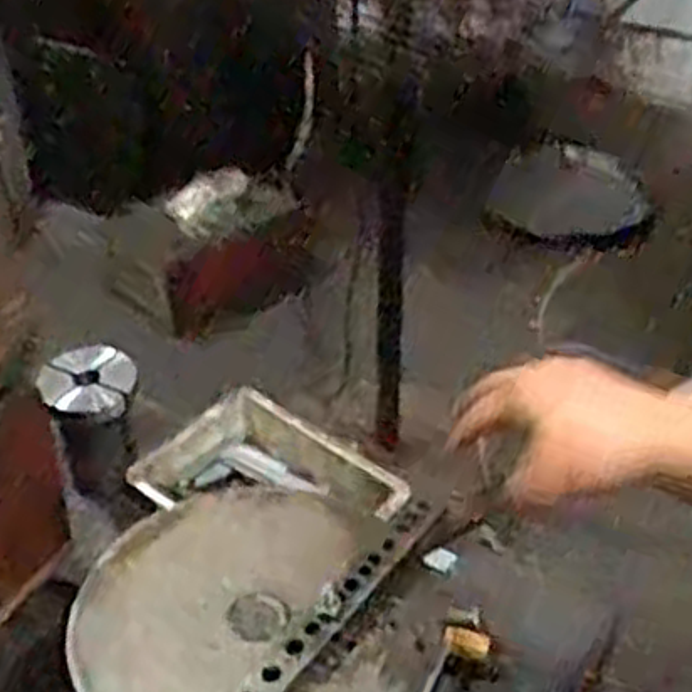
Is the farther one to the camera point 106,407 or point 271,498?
point 106,407

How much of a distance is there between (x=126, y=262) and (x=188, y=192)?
26.8 centimetres

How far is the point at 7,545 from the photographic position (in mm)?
741

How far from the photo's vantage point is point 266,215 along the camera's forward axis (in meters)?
2.12

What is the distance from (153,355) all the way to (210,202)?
0.46 meters

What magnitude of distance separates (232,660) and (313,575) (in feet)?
0.20

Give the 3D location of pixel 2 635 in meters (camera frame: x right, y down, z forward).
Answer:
(-0.224, 0.189, 0.736)

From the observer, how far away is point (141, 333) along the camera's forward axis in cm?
247.8

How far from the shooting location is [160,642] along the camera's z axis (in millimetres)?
567

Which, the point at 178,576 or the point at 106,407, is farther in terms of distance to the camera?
the point at 106,407

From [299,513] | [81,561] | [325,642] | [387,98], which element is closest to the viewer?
[325,642]

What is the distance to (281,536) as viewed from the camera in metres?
0.62

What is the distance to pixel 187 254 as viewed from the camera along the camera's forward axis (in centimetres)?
232.1

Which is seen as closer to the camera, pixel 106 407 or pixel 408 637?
pixel 408 637

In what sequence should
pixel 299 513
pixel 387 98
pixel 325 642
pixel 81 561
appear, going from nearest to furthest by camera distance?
pixel 325 642 < pixel 299 513 < pixel 81 561 < pixel 387 98

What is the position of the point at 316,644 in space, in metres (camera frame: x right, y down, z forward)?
(-0.014, 0.147, 0.550)

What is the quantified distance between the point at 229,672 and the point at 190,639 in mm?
30

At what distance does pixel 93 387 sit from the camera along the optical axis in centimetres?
79.7

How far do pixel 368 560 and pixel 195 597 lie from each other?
9.3 cm

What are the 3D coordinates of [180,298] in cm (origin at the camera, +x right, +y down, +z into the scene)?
(-35.6, -10.3, 240.1)

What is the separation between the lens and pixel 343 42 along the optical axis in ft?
5.37

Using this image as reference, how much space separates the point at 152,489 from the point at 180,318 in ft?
5.41

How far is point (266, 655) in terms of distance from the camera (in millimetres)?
555
